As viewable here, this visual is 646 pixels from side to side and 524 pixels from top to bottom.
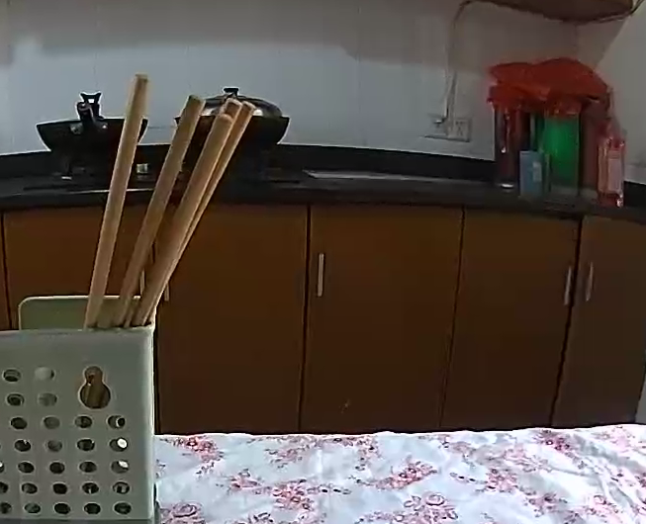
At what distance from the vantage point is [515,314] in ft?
5.343

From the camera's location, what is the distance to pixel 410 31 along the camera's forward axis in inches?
78.49

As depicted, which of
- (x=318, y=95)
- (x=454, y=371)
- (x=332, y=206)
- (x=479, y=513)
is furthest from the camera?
(x=318, y=95)

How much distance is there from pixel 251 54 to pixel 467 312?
103.7cm

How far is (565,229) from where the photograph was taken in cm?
161.1

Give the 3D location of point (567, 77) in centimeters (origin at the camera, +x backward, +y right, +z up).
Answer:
(-193.2, 85.8, 65.9)

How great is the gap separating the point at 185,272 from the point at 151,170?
1.033 ft

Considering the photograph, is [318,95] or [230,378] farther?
[318,95]

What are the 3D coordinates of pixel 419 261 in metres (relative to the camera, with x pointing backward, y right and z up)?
(-1.545, 0.246, 0.007)

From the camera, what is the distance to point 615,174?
5.552 feet

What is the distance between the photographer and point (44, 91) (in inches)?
70.22

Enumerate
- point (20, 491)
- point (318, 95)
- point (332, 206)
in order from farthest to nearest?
point (318, 95) > point (332, 206) > point (20, 491)

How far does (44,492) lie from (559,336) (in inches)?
63.43

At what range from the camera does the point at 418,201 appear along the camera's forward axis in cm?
151.9

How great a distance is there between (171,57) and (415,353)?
3.830 ft

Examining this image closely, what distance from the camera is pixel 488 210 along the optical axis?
155.8cm

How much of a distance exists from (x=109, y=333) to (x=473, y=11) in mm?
2091

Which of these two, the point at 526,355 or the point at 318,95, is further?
the point at 318,95

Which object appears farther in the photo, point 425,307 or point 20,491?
point 425,307

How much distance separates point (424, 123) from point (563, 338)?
83.9 cm

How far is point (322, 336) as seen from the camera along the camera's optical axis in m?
1.530

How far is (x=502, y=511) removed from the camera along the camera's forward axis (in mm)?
394

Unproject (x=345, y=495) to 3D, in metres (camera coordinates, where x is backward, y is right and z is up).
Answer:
(-0.400, 0.019, -0.158)
